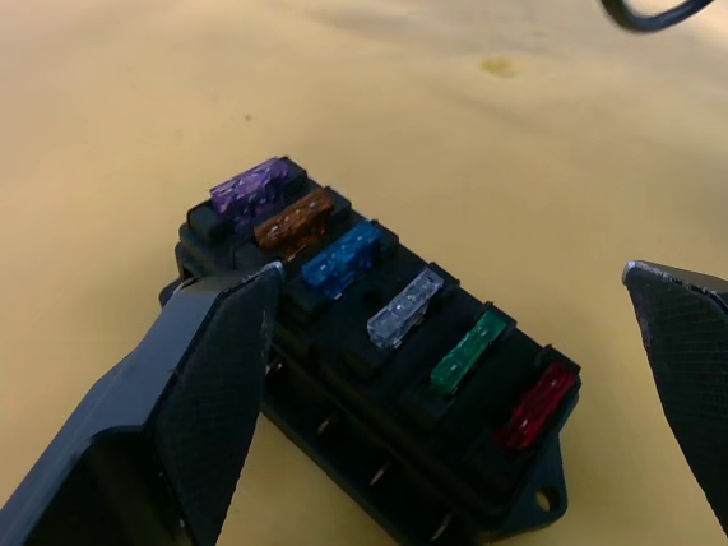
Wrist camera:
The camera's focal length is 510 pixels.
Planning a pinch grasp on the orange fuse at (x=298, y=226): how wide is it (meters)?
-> 0.010m
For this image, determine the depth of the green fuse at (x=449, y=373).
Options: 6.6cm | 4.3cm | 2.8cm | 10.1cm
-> 10.1cm
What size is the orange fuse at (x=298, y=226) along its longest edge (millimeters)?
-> 20mm
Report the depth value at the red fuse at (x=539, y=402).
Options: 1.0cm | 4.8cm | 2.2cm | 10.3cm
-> 10.3cm
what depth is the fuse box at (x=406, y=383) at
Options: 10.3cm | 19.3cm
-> 10.3cm
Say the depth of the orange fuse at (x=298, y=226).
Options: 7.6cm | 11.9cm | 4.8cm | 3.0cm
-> 11.9cm
